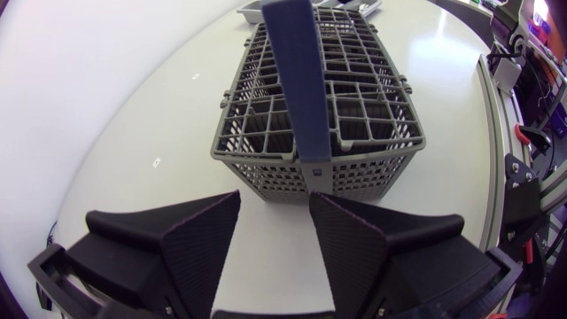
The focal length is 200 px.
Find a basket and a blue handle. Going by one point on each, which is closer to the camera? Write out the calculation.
Basket: pixel (373, 105), depth ≈ 13.5 cm
Blue handle: pixel (288, 13), depth ≈ 5.8 cm
Depths: 5.8 < 13.5
Closer to the camera: blue handle
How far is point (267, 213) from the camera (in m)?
0.226
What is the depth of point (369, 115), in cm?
13.5
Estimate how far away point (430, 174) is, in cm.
19.4
